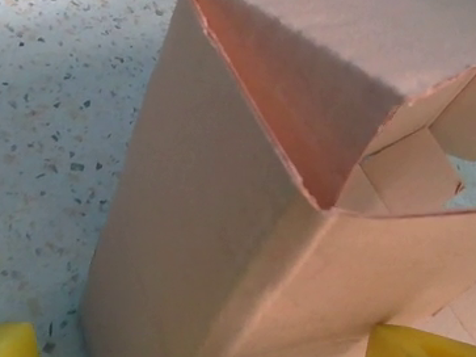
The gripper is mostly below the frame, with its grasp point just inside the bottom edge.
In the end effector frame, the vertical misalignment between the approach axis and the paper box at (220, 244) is 2.9 centimeters up.
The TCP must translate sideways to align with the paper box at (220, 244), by 0.3 centimeters to the right.
